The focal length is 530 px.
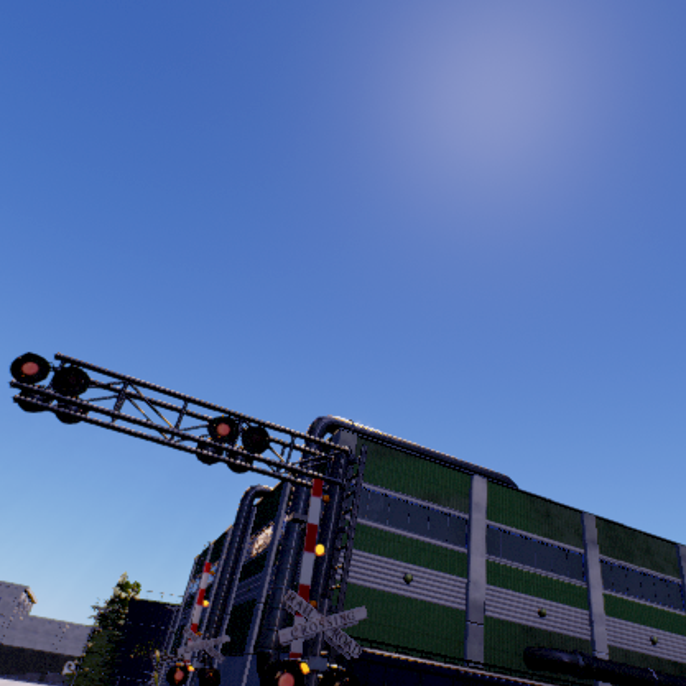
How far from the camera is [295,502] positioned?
80.5 feet

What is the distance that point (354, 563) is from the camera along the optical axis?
76.3ft

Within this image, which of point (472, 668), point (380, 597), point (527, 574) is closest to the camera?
point (472, 668)

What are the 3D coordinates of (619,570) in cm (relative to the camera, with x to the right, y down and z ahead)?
(1646, 1383, 2930)

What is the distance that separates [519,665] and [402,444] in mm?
12054

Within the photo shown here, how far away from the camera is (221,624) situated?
32697 millimetres

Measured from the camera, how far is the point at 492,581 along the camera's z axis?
2552 cm

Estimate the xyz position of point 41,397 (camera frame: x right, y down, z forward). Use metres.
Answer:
(-6.98, 1.46, 12.70)

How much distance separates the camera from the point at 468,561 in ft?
83.5

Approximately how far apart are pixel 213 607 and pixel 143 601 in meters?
46.1

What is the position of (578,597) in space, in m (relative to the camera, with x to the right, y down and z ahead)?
(12.93, 14.28, 27.04)

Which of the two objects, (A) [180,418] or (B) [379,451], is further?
(B) [379,451]

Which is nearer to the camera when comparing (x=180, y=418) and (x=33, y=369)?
(x=33, y=369)

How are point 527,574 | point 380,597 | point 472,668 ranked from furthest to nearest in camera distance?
point 527,574
point 380,597
point 472,668

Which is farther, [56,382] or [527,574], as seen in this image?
[527,574]

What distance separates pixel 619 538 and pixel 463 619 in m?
12.9

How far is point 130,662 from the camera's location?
6636 centimetres

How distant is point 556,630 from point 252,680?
15.6 m

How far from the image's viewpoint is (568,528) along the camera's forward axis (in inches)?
1147

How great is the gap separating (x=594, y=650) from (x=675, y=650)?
6.53 metres

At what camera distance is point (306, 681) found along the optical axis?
10.9 meters

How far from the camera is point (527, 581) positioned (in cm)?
2630

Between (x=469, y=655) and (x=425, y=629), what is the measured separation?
2.45 metres
